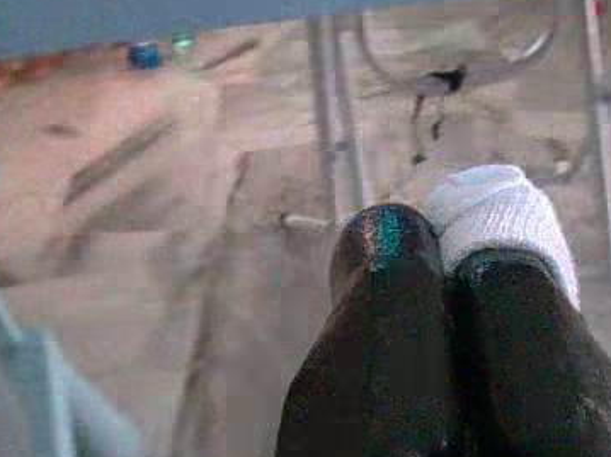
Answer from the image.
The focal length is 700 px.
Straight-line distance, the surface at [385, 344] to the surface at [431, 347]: 0.5 cm.
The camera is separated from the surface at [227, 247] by 129.7 cm.
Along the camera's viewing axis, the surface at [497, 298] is 7.3 cm out.
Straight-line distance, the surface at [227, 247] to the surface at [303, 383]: 123.5 cm.
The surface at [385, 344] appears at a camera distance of 6.6 cm.
